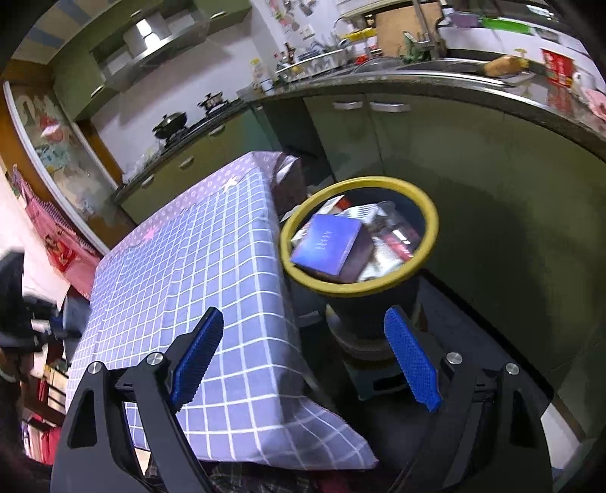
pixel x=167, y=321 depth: 26.9 centimetres.
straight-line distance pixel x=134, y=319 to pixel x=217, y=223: 22.7 centimetres.
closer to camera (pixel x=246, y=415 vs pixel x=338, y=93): Pixel x=246, y=415.
